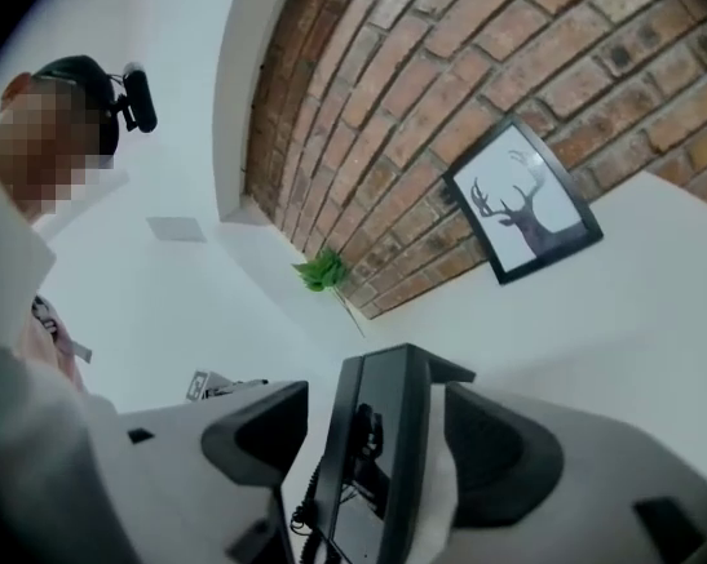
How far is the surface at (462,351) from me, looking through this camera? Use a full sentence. In this image, the depth of the surface at (462,351) is roughly 25.2 cm.
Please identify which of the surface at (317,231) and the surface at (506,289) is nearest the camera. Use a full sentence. Depth-wise, of the surface at (317,231) and the surface at (506,289), the nearer is the surface at (506,289).
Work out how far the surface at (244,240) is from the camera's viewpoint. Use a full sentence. From the lens, the surface at (244,240) is about 66.5 cm away.
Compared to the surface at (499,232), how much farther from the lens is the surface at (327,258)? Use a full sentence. Taking the surface at (499,232) as the reference, the surface at (327,258) is farther away by 34.2 cm.
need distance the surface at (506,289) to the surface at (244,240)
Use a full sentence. The straight-line distance between the surface at (506,289) and the surface at (244,240) is 77.0 cm.
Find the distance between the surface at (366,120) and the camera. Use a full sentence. The surface at (366,120) lies at roughly 30.7 cm from the camera.
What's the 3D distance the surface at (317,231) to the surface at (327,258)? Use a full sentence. Measured in 3D, the distance from the surface at (317,231) to the surface at (327,258) is 9.8 cm.
